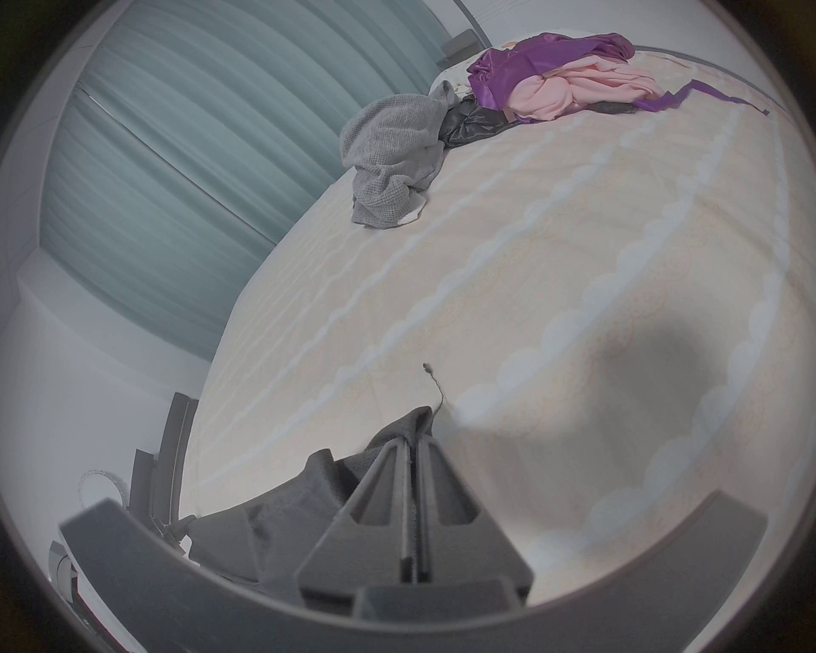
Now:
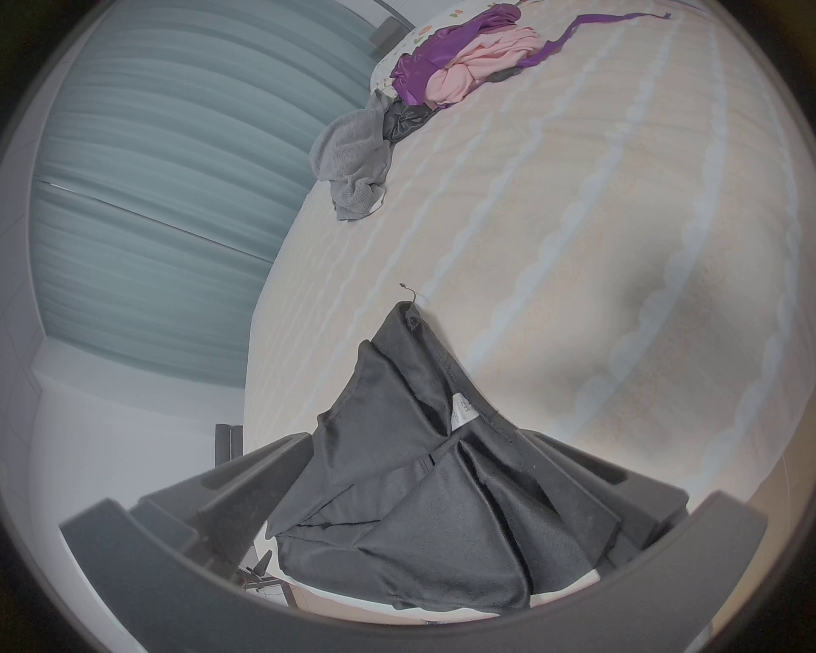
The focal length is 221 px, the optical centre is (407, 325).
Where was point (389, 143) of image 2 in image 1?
[444, 146]
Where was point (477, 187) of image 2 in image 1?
[597, 245]
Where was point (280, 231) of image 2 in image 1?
[293, 214]
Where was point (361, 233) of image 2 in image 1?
[378, 249]
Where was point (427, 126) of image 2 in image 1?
[500, 138]
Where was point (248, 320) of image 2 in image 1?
[236, 296]
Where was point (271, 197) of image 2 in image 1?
[294, 177]
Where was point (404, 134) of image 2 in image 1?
[467, 140]
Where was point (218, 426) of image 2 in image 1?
[177, 395]
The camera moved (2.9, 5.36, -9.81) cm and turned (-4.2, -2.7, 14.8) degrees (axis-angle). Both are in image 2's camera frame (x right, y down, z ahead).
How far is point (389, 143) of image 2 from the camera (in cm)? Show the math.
In image 1: (444, 146)
Lens distortion: too large to triangulate
Depth by eye ≈ 35.4 cm
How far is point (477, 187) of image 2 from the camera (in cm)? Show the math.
In image 1: (597, 245)
Lens distortion: too large to triangulate
Depth by eye ≈ 18.6 cm
